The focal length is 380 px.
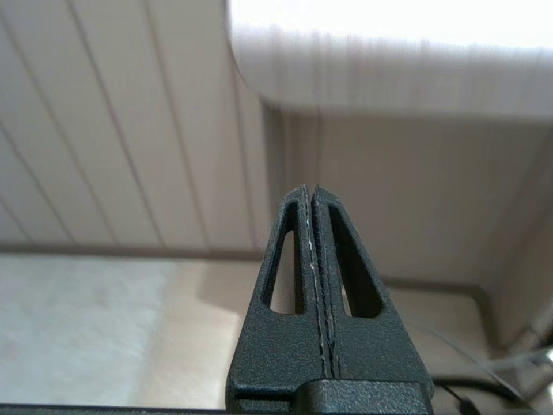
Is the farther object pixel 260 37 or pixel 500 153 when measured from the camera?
pixel 500 153

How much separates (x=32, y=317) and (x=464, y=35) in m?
1.046

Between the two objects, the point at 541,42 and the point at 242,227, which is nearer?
the point at 541,42

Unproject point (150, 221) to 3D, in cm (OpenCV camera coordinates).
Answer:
(-31.4, 3.5, 93.2)

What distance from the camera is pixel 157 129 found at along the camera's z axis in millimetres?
733

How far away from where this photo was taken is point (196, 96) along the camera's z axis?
675mm

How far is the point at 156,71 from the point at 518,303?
0.806 meters

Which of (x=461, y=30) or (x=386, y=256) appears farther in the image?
(x=386, y=256)

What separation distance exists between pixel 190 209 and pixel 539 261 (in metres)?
0.715

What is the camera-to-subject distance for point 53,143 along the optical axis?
2.582 ft

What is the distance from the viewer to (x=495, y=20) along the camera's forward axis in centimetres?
19.5

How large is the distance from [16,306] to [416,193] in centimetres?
97.7

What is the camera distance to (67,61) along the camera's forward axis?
2.146 feet

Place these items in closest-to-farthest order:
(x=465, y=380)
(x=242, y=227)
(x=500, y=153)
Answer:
(x=500, y=153) → (x=465, y=380) → (x=242, y=227)

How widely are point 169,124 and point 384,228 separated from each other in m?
0.486

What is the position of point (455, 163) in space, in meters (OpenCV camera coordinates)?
(0.308, -0.076, 0.641)

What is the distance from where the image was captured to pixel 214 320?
861 mm

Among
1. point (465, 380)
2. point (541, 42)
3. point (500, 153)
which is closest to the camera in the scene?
point (541, 42)

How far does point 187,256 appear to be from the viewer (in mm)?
1005

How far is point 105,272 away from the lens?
97.4cm

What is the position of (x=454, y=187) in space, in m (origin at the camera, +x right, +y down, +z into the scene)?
(0.324, -0.036, 0.679)

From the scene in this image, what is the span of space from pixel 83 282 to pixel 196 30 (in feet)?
2.304

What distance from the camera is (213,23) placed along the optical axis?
1.915ft
